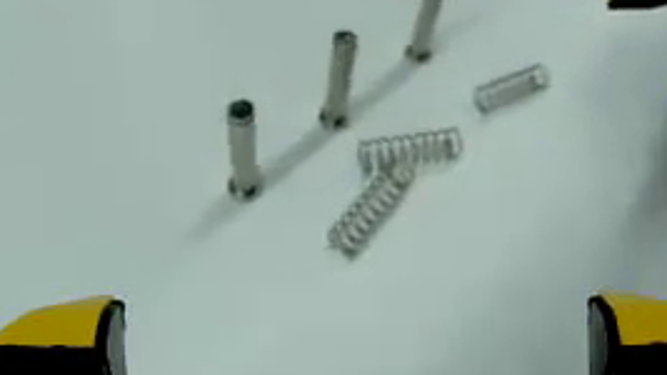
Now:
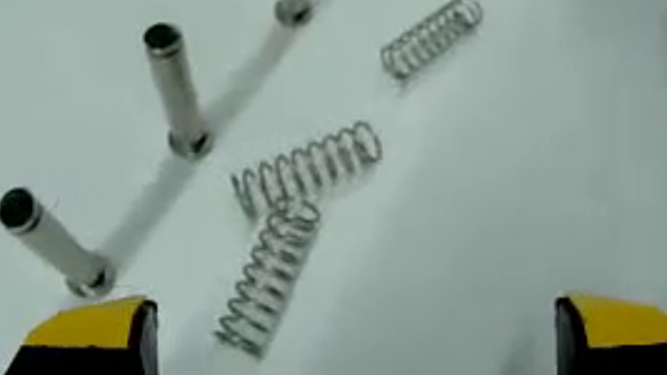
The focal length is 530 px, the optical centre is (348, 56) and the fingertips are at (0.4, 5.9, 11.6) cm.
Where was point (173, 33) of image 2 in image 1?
[351, 38]
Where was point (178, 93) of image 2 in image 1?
[341, 79]
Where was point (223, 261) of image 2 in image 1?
[341, 194]
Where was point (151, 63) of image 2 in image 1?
[332, 51]
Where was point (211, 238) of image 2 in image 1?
[335, 180]
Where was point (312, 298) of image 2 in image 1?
[396, 237]
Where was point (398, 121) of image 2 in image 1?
[477, 137]
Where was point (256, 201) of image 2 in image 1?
[372, 161]
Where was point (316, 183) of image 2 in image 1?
[414, 159]
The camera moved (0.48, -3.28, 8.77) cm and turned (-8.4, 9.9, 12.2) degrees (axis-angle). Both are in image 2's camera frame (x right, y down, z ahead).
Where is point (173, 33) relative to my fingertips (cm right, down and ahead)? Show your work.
Match in image 1: (351, 38)
Lens distortion: too large to triangulate
Depth by eye ~ 14.3 cm
Right of the camera ~ -4.9 cm
Down from the camera ~ -0.6 cm
From the fingertips = (right, down, depth) - fingertips = (-4.9, -0.6, 14.3) - (0.4, 5.9, 11.6) = (-5.3, -6.5, 2.7) cm
If I closed now, would that point be between the fingertips? no
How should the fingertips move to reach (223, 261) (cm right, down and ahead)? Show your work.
Match in image 1: (341, 194)
Lens distortion: large, but it has little effect on this depth
Corrected for the turn = (341, 194) rotated by (8.4, -9.9, -12.2) degrees = (271, 123)
Parallax in y = 123 - 261 = -138 px
Pixels from centre = 123 - 56 = 67 px
Depth = (focal length * move down - pixels from centre * move ahead) / parallax = (530 * (-3.28) - 67 * 8.77) / (-138) = (-1738.4 - 587.59) / (-138) = -2325.99 / (-138) = 16.9 cm
Right of the camera ~ -4.3 cm
Down from the camera ~ 7.0 cm
From the fingertips = (right, down, depth) - fingertips = (-4.3, 7.0, 16.9) - (0.4, 5.9, 11.6) = (-4.7, 1.1, 5.3) cm
If I closed now, would that point be between the fingertips? no
